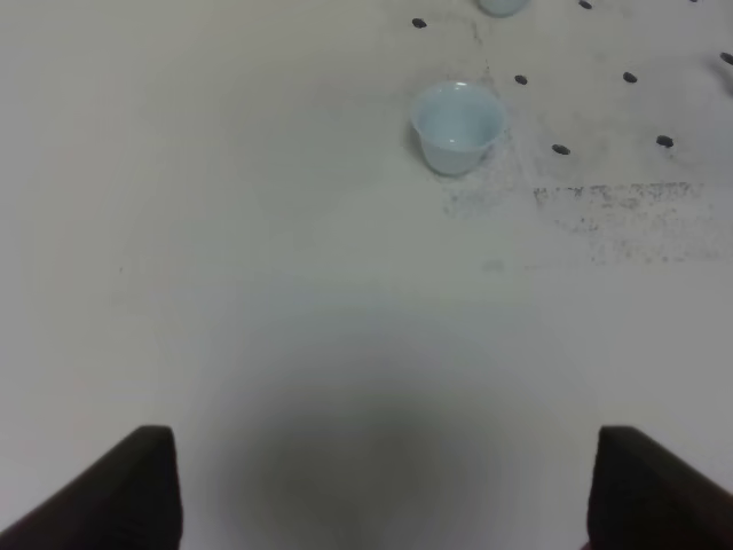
(1) Does point (38, 211) appear deeper in the image than point (527, 422)?
Solution: yes
(2) Given point (489, 104) and point (101, 63), return the one farther from the camera. Reply in plain English.
Solution: That's point (101, 63).
(3) Any idea how far point (373, 329) is from point (38, 211)? Reply in plain English.
Solution: Straight line: 21.6 cm.
(4) Between point (20, 73) and point (373, 329), which is further from where the shot was taken? Reply in plain English.
Solution: That would be point (20, 73).
(5) quick q: point (293, 407) under 70 cm from the cam?
Solution: yes
